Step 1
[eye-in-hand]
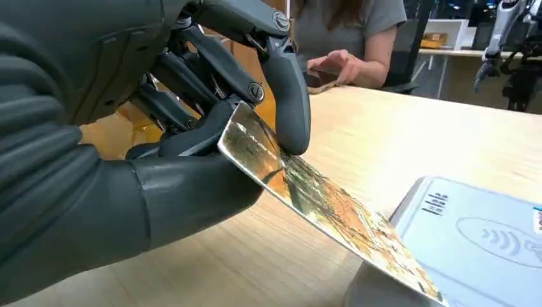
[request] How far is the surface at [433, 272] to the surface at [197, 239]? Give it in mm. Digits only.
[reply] 115
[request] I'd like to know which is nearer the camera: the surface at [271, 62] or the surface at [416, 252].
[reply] surface at [416, 252]
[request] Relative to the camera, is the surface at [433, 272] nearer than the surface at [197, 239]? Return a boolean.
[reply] True
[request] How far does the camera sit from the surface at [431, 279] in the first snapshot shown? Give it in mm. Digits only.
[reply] 99
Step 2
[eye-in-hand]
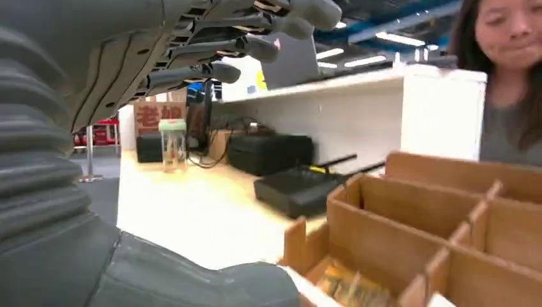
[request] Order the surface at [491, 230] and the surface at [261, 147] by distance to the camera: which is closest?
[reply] surface at [491, 230]
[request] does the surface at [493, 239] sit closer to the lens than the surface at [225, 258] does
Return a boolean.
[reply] True
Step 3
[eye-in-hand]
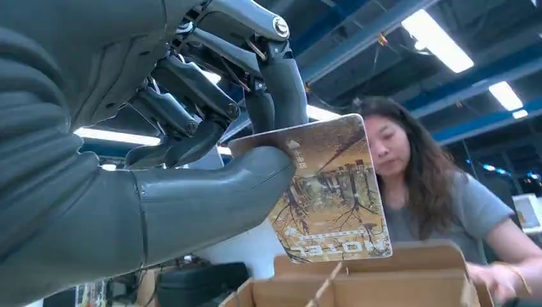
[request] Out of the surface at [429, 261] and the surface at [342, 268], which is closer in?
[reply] surface at [429, 261]
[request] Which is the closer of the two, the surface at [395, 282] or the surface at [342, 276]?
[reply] surface at [395, 282]
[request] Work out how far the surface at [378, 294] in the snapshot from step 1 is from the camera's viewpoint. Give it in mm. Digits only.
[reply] 93
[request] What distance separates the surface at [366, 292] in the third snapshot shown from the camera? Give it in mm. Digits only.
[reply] 190
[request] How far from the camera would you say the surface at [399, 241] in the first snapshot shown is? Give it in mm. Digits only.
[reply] 114
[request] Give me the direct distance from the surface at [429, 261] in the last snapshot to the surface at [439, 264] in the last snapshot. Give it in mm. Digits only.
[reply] 6
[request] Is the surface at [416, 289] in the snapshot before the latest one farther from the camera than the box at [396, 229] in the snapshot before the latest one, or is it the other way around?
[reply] box at [396, 229] in the snapshot before the latest one
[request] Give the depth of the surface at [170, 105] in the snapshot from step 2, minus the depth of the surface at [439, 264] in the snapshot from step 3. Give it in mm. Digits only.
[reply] 951
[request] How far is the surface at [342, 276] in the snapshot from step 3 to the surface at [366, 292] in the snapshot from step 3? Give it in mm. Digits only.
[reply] 29
